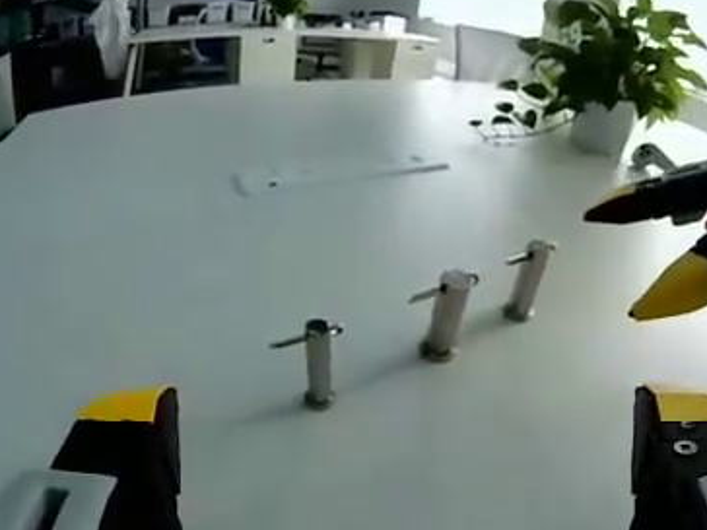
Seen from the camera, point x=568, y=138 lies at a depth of 80.2 centimeters.
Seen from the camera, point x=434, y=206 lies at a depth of 46.7 centimeters.
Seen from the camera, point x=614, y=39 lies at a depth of 58.8 centimeters.
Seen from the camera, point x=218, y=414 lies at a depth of 22.7 centimeters.
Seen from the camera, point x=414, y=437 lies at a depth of 22.5 centimeters.
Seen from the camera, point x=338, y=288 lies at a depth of 33.4 centimeters.
